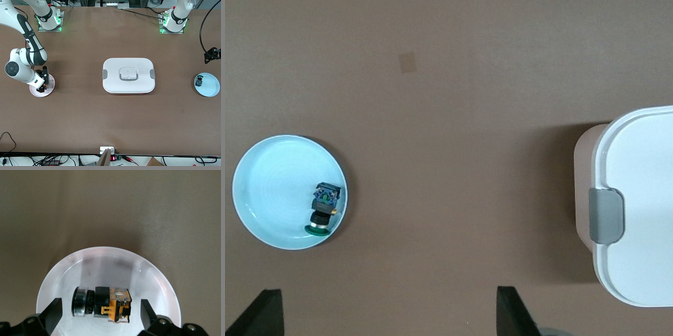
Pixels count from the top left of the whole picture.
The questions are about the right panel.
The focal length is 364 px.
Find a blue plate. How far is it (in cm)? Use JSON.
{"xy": [272, 201], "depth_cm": 59.2}
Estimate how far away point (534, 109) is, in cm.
55.8
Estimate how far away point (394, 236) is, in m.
0.592
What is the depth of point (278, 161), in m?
0.583
